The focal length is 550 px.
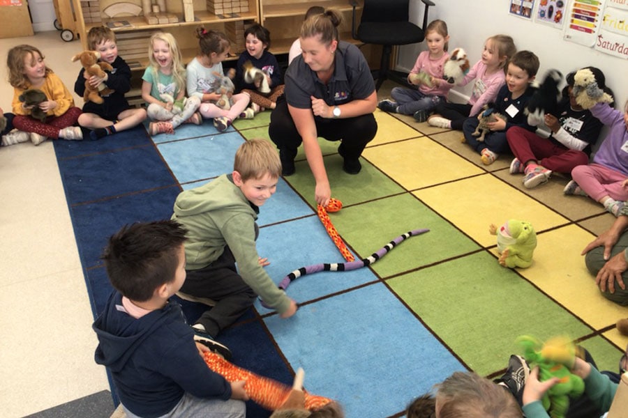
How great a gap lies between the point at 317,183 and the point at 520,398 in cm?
156

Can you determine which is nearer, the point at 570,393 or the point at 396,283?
the point at 570,393

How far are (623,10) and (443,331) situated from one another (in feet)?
7.16

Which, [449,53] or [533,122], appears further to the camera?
[449,53]

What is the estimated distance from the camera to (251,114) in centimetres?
408

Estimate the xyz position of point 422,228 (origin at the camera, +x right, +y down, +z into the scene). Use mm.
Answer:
(538, 99, 2707)

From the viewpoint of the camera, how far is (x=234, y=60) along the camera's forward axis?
457cm

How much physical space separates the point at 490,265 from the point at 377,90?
2504 mm

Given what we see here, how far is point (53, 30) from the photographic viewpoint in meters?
6.33

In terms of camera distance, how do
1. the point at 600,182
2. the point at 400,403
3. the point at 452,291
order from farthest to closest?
the point at 600,182
the point at 452,291
the point at 400,403

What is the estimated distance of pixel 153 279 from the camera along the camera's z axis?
1354 mm

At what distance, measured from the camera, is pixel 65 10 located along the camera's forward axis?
5.94 m

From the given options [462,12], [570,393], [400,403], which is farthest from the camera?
[462,12]

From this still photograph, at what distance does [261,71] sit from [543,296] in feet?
9.02

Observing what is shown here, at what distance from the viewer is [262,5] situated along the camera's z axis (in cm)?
443

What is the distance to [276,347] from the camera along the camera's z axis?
2016 millimetres

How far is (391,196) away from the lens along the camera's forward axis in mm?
3029

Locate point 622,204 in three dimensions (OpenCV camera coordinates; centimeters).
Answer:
(159, -2, 282)

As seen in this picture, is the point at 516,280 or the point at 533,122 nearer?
the point at 516,280

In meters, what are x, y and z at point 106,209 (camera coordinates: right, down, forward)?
(-1.10, 0.00, 2.88)

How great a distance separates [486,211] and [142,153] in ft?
7.08

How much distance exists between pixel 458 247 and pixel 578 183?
95 cm

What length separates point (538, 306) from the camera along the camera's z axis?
87.0 inches
